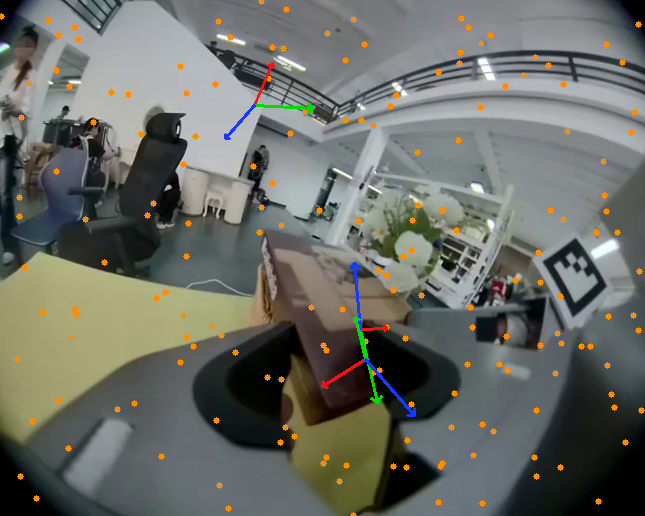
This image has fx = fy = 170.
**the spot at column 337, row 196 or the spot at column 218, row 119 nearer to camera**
the spot at column 218, row 119

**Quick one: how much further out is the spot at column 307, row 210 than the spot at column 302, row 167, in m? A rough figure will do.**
0.8 m

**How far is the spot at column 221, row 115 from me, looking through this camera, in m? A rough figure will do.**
1.9 m

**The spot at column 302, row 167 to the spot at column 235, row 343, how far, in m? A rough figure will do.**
5.8 m

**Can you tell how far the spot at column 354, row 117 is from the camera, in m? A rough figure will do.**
2.6 m

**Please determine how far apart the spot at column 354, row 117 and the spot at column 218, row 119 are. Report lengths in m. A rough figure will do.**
2.5 m

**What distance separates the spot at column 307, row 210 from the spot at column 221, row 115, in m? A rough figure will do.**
4.2 m

